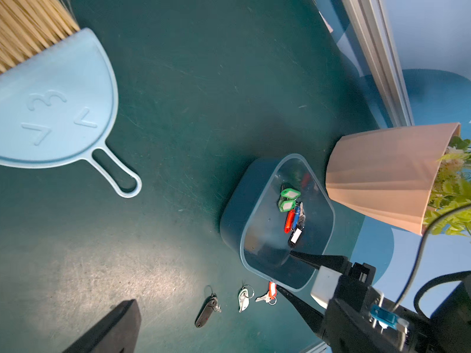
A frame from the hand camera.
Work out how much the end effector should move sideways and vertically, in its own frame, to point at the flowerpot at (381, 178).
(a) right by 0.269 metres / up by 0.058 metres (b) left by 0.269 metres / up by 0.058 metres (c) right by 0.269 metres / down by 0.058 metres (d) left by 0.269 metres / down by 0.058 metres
(c)
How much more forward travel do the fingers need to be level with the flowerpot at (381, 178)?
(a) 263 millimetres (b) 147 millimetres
(a)
